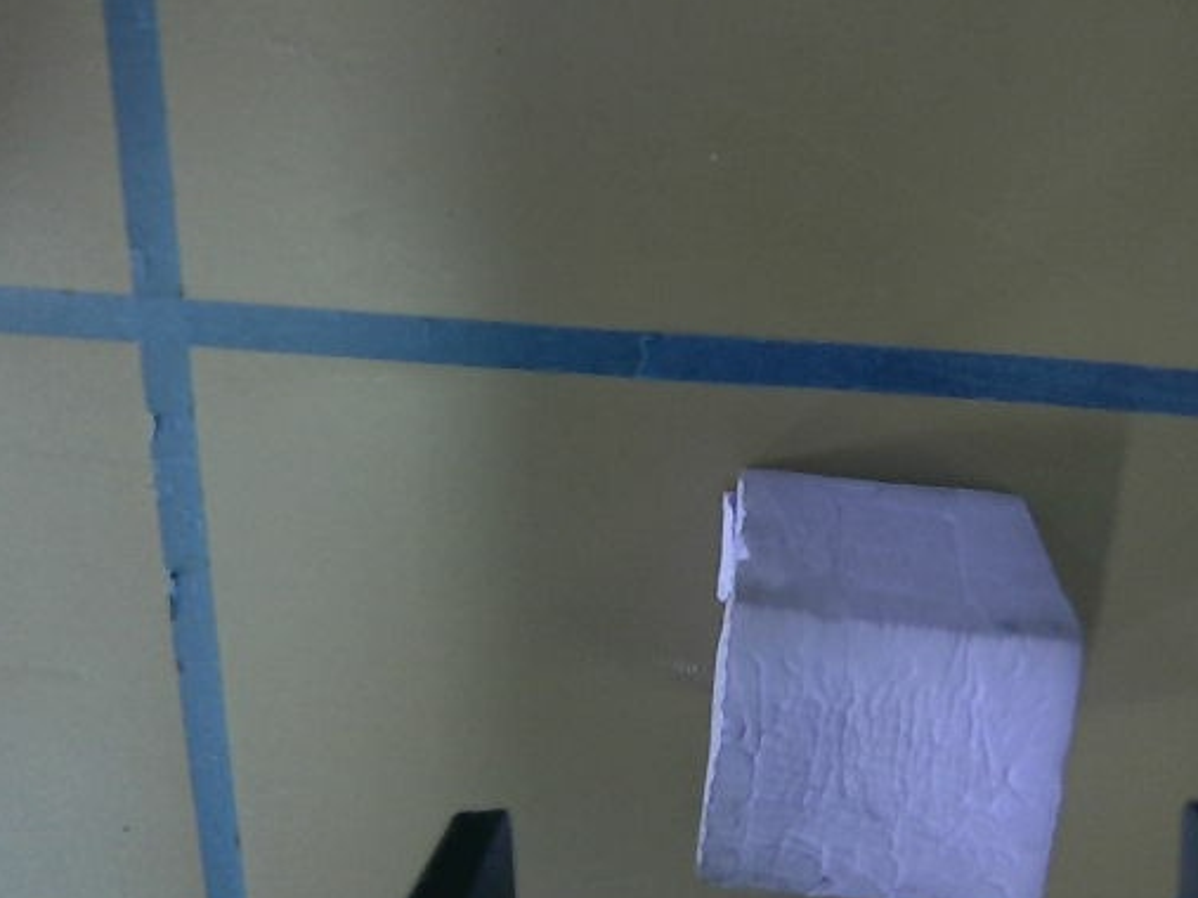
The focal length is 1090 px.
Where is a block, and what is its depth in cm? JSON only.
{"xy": [901, 648], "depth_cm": 17.6}
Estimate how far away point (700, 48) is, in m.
0.203
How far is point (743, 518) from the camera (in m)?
0.208
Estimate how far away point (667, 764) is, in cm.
25.6
